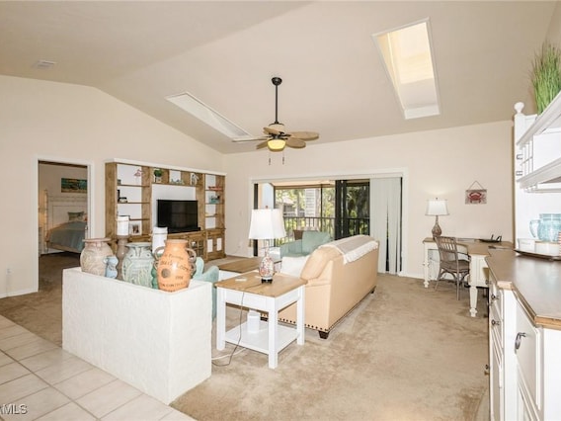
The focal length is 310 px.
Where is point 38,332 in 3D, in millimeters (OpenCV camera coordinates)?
(-2560, 1287, 3186)

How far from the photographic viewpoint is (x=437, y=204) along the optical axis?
16.7 ft

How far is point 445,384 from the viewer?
2336 millimetres

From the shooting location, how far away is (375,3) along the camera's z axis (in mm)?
2862

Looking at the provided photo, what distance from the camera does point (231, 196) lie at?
7917 millimetres

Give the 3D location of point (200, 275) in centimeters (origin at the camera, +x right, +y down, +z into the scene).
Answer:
(-76, 61, 287)

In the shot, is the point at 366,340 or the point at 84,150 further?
the point at 84,150

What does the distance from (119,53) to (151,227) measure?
335 centimetres

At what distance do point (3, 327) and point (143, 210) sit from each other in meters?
3.10

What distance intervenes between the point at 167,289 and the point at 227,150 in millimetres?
5970

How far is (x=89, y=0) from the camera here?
8.80ft

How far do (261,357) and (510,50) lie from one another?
410cm

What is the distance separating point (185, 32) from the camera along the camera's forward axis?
11.1 ft

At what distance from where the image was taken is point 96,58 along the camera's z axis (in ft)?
13.1

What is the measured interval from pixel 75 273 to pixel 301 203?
6.97m

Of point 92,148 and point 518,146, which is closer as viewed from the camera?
point 518,146

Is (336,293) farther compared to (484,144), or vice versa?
(484,144)

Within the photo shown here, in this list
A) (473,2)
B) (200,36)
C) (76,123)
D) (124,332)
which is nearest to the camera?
(124,332)

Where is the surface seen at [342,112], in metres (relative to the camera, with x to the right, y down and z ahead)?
(1.02, -1.64, 5.13)

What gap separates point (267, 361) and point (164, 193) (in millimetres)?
4943

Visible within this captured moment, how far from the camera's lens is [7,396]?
2116 mm

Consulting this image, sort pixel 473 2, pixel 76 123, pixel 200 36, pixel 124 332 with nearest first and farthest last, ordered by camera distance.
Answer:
pixel 124 332, pixel 473 2, pixel 200 36, pixel 76 123

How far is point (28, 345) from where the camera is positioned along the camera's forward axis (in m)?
2.88
